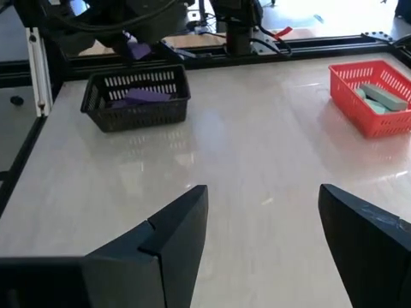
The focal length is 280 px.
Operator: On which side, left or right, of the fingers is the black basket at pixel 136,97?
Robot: left
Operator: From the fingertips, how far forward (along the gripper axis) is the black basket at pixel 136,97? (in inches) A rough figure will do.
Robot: 14
